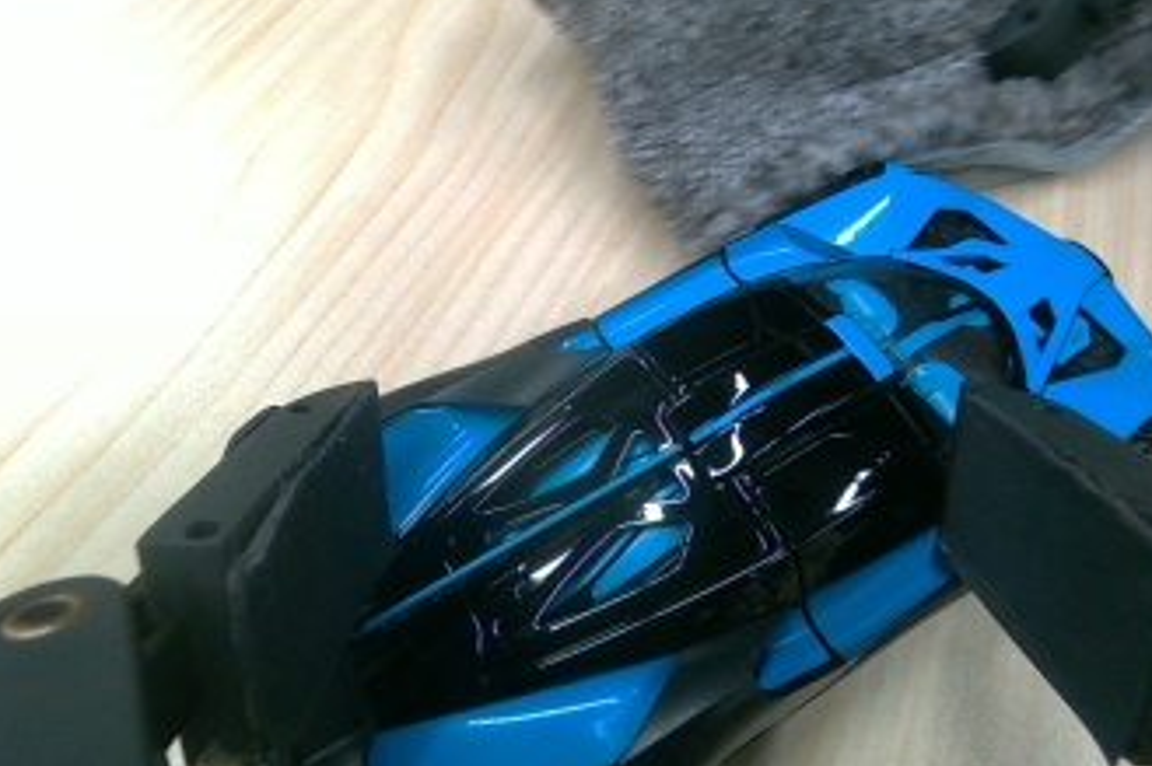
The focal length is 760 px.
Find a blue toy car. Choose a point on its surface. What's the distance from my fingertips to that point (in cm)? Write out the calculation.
Where the fingertips would meet: at (657, 431), depth: about 11.4 cm
Blue toy car: at (667, 477), depth: about 8.7 cm
Ahead = object depth - fingertip depth = 8.7 - 11.4 = -2.7 cm
Right of the fingertips: about -0.1 cm
Down from the fingertips: about 0.4 cm
Total distance = sqrt(ahead^2 + right^2 + down^2) = sqrt((-2.7)^2 + (-0.1)^2 + 0.4^2) = 2.7 cm
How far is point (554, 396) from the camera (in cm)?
9.6
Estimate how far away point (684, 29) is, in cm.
14.1
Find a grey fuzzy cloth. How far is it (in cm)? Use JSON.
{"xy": [789, 71], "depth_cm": 14.4}
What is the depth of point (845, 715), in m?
0.11
